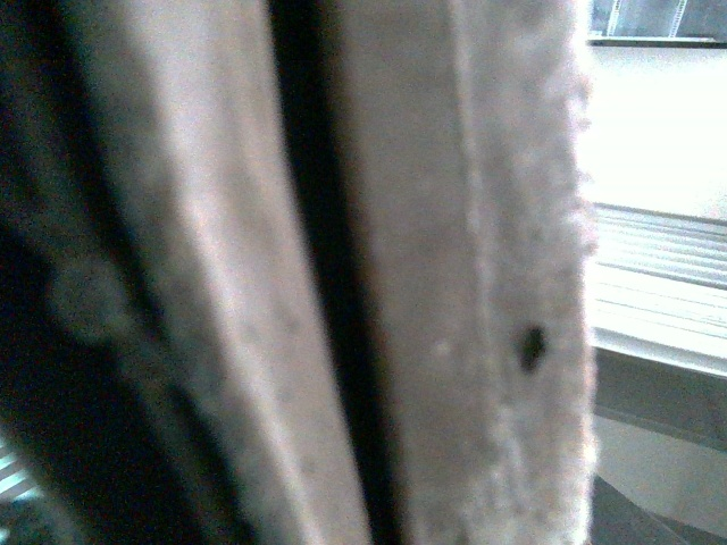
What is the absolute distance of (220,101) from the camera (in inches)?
2.08
